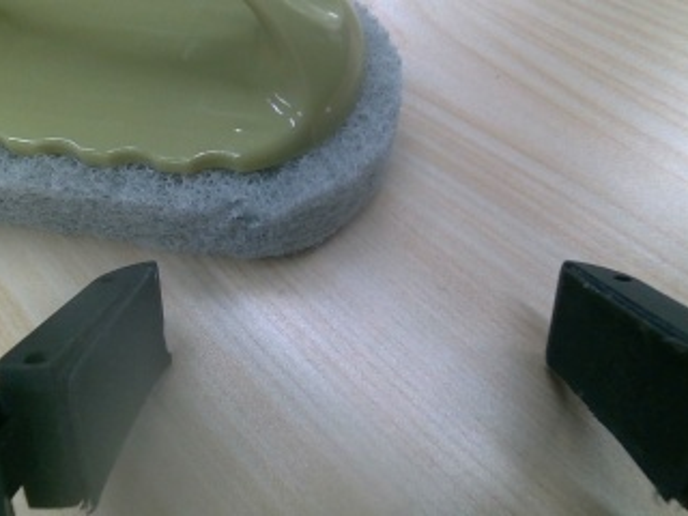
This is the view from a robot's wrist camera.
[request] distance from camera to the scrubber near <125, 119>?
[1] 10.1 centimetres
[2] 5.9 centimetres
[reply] 1
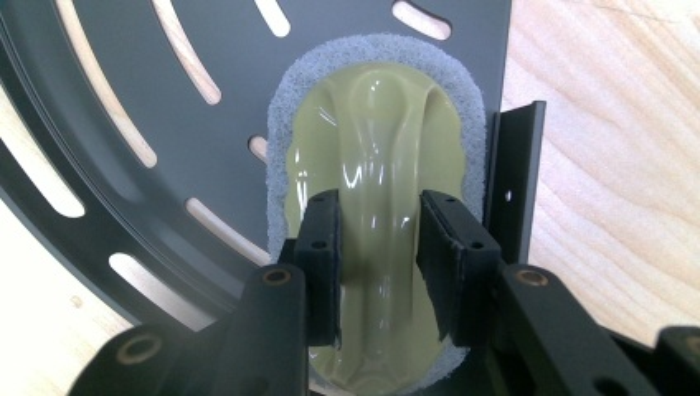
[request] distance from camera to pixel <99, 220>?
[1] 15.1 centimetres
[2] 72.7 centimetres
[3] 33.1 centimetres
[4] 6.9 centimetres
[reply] 1
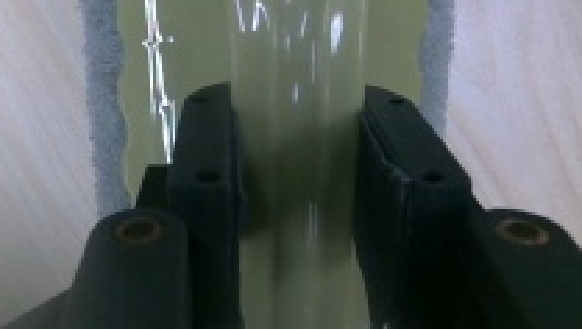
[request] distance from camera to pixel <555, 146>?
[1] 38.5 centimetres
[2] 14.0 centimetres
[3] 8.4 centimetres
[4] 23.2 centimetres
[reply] 4
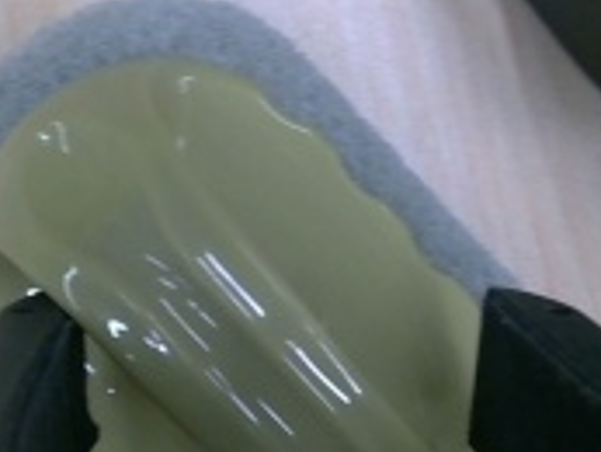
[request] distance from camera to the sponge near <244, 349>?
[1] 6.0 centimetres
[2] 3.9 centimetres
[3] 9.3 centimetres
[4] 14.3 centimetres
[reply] 3
